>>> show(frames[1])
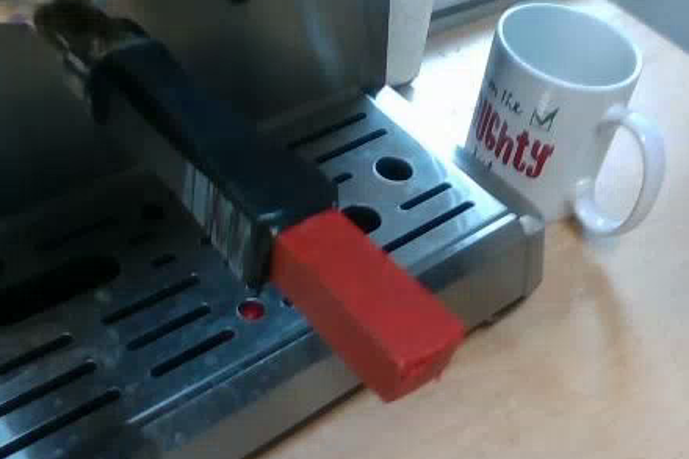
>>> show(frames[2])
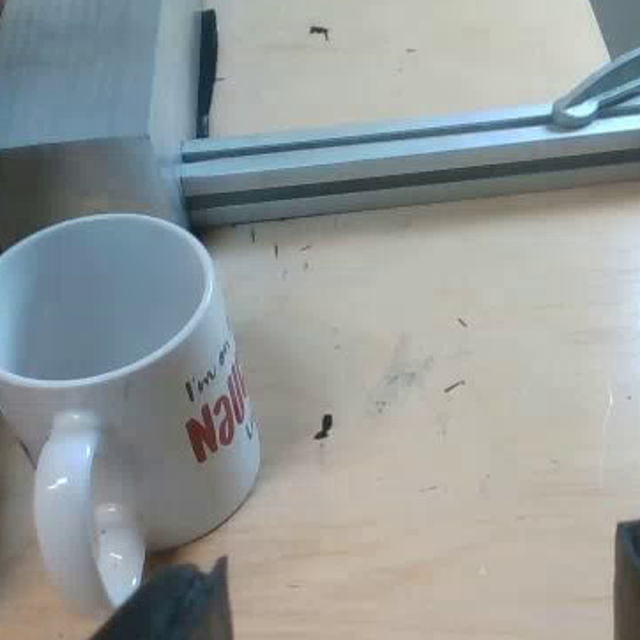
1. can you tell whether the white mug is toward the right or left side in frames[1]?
right
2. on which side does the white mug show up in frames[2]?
left
